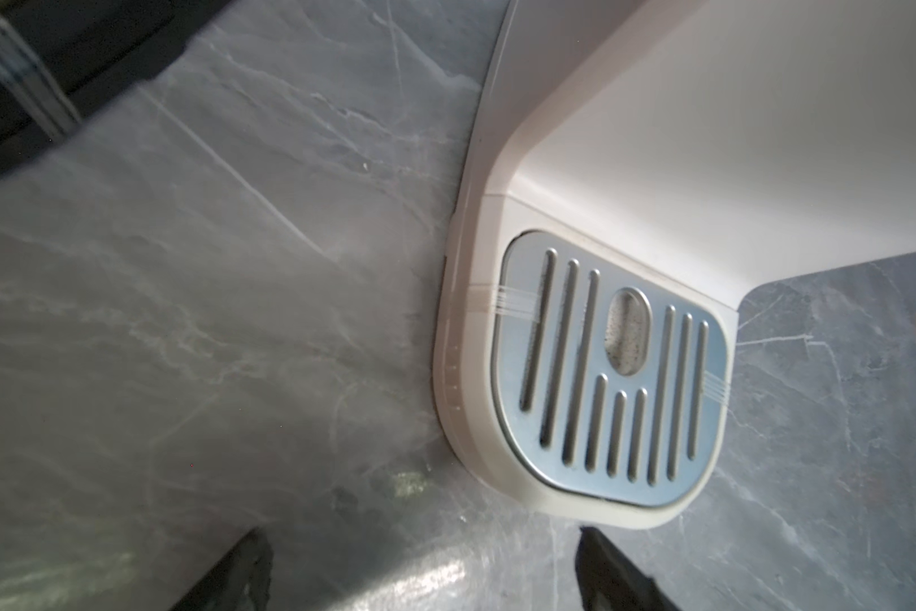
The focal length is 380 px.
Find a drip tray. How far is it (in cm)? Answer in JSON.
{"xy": [610, 365], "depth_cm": 12.5}
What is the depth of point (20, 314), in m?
0.089
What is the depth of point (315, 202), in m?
0.116
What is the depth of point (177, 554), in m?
0.096
